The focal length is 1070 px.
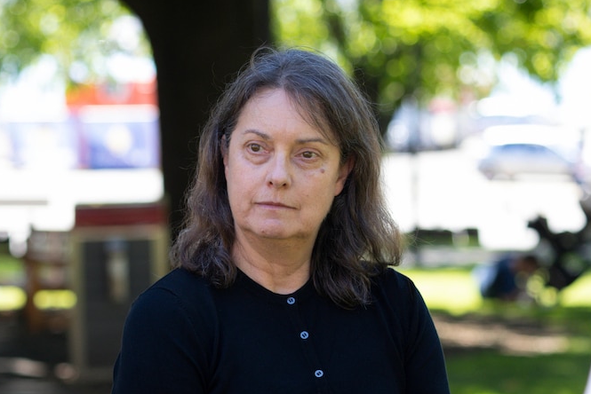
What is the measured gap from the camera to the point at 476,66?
15.1 metres

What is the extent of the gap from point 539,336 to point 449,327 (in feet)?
3.35

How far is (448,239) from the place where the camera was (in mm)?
20534

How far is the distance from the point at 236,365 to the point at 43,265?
33.0 ft

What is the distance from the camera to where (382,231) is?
8.77 feet

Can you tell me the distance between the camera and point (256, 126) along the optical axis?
7.91 ft

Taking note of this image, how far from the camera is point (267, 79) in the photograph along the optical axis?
8.06 ft

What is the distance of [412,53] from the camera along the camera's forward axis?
13.7 meters

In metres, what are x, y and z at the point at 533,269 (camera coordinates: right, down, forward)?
(3.08, 0.94, 13.84)

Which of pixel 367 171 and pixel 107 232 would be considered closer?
pixel 367 171

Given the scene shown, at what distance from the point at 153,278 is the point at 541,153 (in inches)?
1034

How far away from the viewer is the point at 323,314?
2.42 metres

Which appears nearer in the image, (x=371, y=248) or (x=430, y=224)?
(x=371, y=248)

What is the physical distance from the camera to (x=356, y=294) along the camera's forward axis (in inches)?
96.1

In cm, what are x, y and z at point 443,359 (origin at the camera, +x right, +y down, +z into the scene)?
(35, 39, 255)

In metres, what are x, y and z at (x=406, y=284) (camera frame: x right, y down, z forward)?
(0.27, 0.21, 2.57)

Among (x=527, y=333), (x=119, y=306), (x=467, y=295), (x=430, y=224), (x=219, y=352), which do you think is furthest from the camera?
(x=430, y=224)

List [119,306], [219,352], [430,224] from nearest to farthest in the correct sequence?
[219,352] → [119,306] → [430,224]

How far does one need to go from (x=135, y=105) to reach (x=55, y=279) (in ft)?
71.6

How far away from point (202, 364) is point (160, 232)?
294 inches

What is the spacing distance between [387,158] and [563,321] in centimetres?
990

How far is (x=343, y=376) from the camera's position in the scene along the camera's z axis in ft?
7.59

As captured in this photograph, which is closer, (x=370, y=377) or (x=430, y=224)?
(x=370, y=377)
